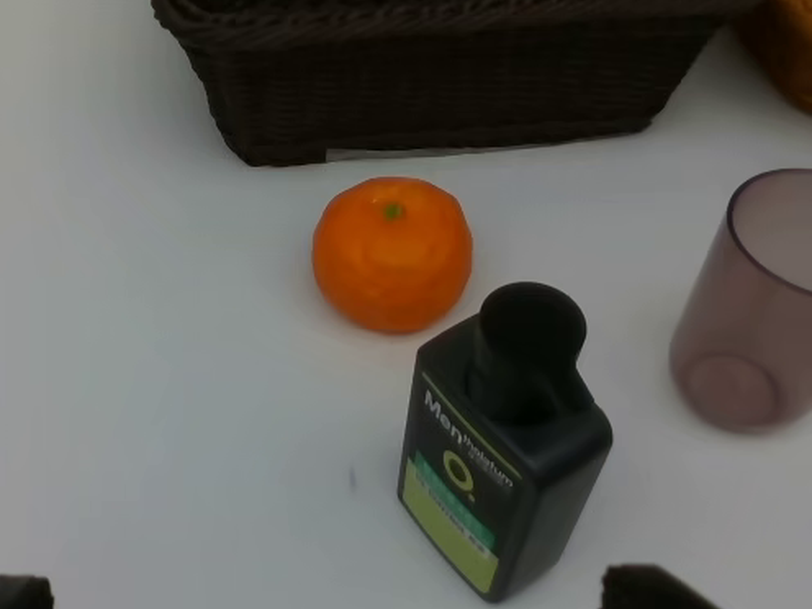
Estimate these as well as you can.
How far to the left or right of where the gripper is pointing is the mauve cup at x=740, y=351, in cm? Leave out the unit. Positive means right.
17.1
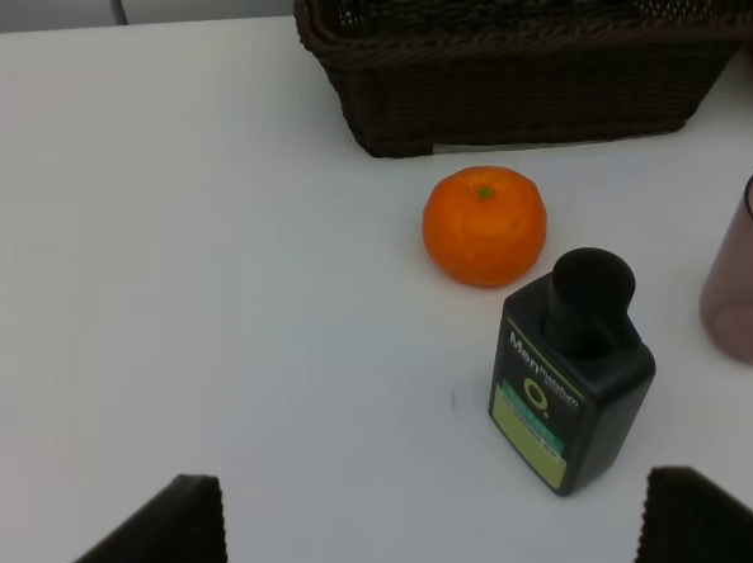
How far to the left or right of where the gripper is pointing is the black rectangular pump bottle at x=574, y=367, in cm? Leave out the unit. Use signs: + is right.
6.5
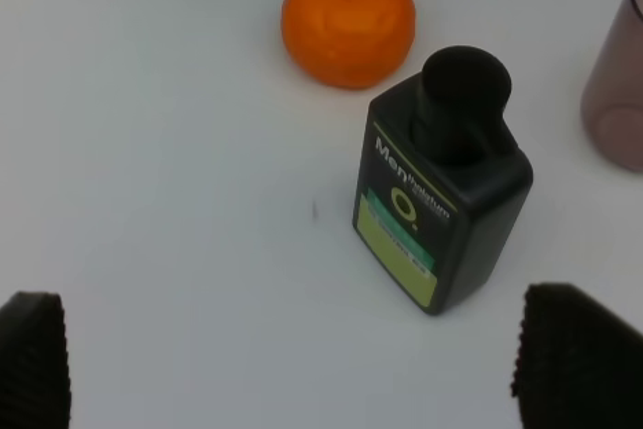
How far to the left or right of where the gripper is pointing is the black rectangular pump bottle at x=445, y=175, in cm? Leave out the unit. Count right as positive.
6.5
